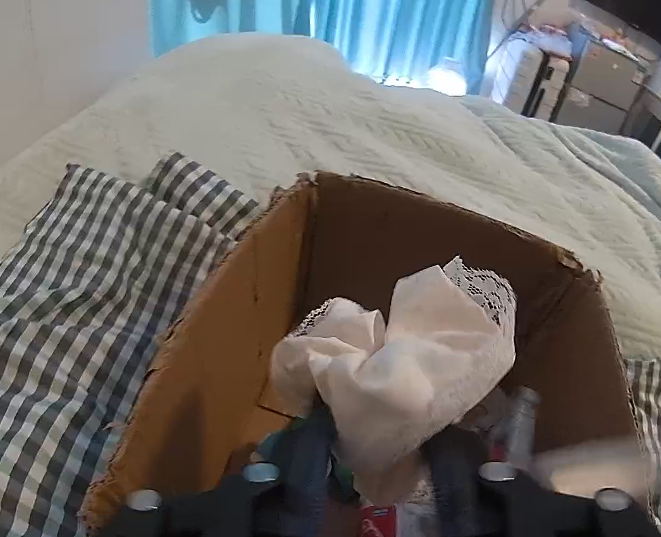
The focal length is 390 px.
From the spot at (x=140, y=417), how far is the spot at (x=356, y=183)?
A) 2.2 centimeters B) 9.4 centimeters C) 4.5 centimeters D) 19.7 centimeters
D
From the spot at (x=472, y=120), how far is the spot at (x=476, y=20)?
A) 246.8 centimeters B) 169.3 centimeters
B
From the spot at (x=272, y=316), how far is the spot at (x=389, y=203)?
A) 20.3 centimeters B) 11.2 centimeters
B
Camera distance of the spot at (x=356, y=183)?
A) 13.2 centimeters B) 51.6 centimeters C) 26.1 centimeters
C
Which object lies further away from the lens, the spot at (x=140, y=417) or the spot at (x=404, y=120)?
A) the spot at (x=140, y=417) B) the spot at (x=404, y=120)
B
